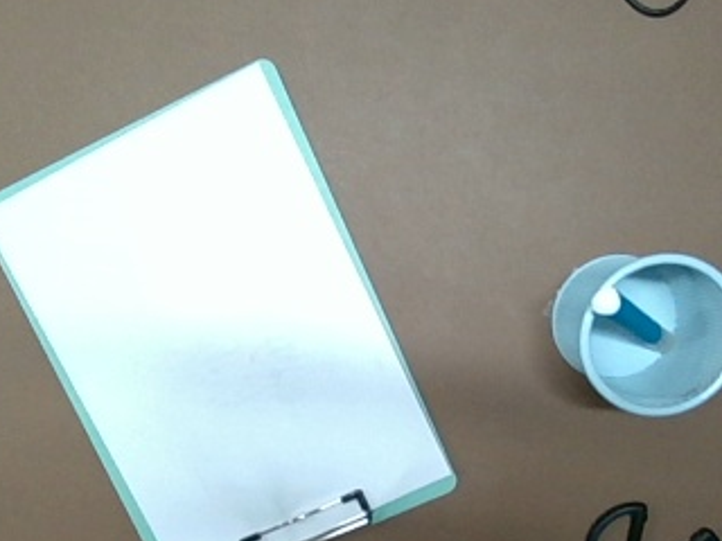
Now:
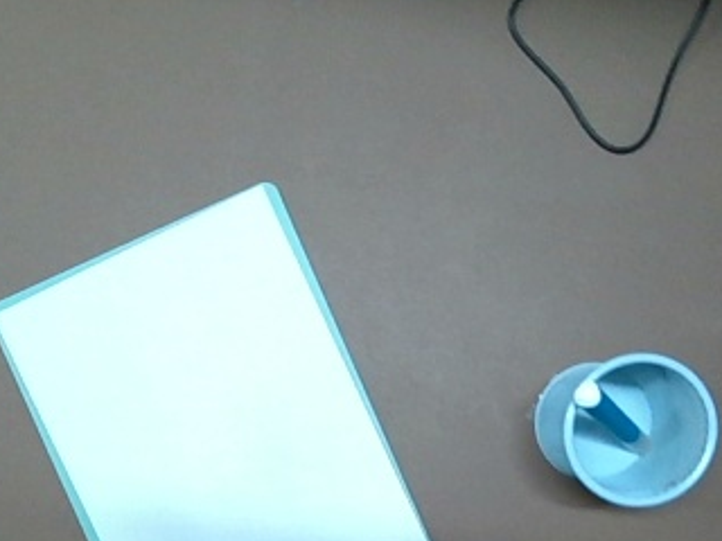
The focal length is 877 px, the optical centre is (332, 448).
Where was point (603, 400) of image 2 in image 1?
[623, 305]
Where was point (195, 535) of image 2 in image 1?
[201, 439]
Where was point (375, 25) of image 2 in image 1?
out of view
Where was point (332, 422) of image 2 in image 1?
[339, 321]
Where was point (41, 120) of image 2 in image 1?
out of view
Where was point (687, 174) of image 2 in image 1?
out of view
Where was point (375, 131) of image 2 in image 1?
out of view
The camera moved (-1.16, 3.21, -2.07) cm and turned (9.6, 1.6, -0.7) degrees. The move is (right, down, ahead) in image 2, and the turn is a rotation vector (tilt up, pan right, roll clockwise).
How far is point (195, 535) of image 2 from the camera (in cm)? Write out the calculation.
Same point in image 1: (201, 439)
Lens distortion: small
With the camera's turn undone = (201, 439) rotated by (-9.6, -1.6, 0.7) degrees = (173, 586)
Parallax in y = 586 - 535 = 51 px
Pixels from centre = 586 - 448 = 138 px
Depth = (focal length * move down - pixels from centre * move ahead) / parallax = (877 * 3.21 - 138 * (-2.07)) / 51 = (2815.17 - (-285.66)) / 51 = 3100.83 / 51 = 60.8 cm
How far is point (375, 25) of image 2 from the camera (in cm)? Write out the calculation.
Same point in image 1: out of view, so can't triangulate
Depth by eye ~ 59.9 cm
